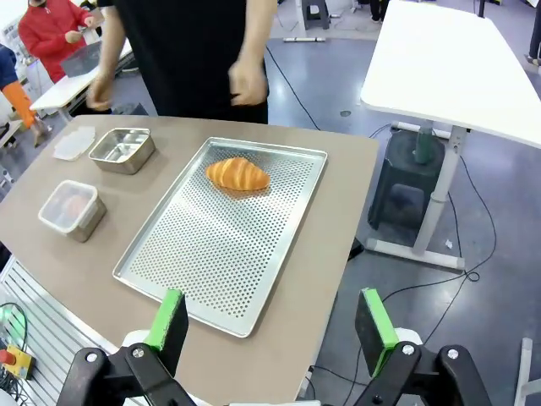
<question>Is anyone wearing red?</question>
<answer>Yes, someone in the background.</answer>
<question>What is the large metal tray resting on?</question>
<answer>The large metal tray is on the brownish table.</answer>
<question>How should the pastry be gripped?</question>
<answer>Grip it gently from the sides so it doesn't get crushed.</answer>
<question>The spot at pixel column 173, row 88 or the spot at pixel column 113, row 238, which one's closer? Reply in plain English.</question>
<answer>Of the spot at pixel column 173, row 88 and the spot at pixel column 113, row 238, the one nearer the lens is the spot at pixel column 113, row 238.</answer>
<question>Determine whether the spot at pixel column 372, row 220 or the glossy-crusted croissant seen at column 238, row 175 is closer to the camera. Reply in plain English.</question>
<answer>When the spot at pixel column 372, row 220 and the glossy-crusted croissant seen at column 238, row 175 are compared by distance to the camera, the closer is the glossy-crusted croissant seen at column 238, row 175.</answer>
